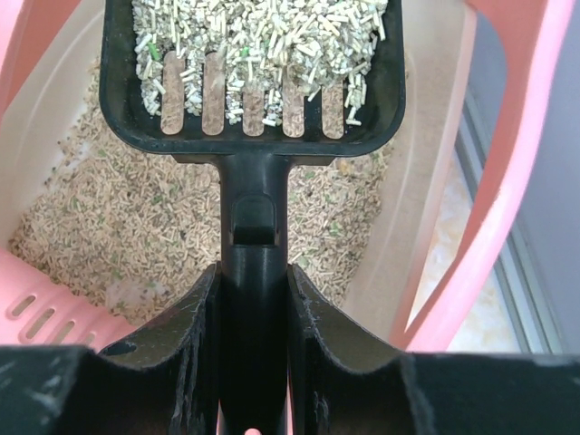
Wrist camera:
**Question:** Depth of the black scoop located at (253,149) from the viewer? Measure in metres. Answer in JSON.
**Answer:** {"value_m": 0.127}

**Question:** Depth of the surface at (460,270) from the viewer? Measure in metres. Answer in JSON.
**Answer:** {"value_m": 0.176}

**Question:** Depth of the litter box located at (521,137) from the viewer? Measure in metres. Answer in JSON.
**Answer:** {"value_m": 0.179}

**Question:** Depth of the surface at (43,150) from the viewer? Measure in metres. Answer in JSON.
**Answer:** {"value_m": 0.280}

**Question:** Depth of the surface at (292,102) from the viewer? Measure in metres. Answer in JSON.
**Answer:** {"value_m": 0.130}

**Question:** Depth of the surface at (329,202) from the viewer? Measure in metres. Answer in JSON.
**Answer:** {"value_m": 0.297}

